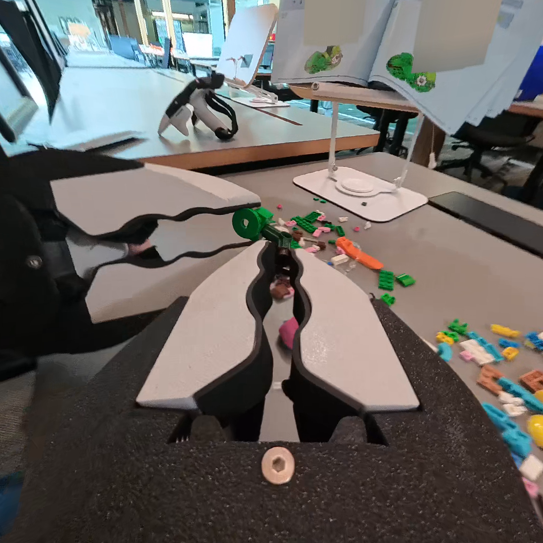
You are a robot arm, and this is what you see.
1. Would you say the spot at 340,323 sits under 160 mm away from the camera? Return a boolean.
true
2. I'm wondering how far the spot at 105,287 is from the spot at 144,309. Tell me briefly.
Somewhere around 20 mm.
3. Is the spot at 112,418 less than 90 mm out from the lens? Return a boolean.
true
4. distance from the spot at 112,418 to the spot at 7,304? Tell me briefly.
Just about 109 mm.
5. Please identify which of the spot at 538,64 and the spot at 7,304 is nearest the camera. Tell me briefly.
the spot at 7,304
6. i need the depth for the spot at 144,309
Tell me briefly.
Looks like 139 mm.
